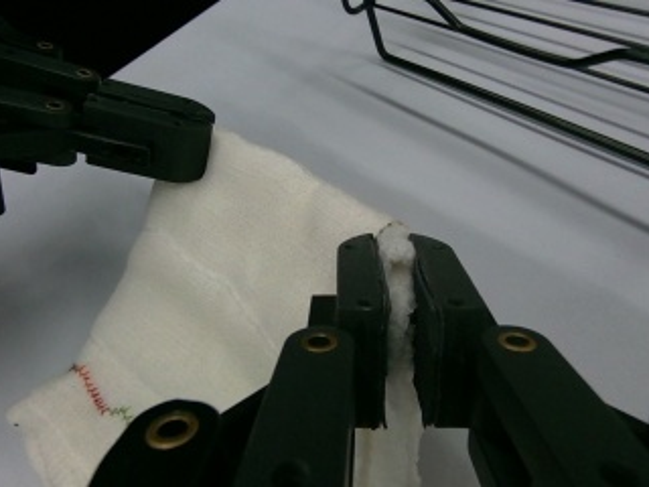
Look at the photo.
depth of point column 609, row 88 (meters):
0.185
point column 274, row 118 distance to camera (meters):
0.248
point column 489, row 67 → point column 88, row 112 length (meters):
0.180
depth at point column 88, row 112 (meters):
0.146
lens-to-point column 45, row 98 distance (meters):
0.143
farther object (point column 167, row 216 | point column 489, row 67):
point column 489, row 67
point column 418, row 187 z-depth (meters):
0.189
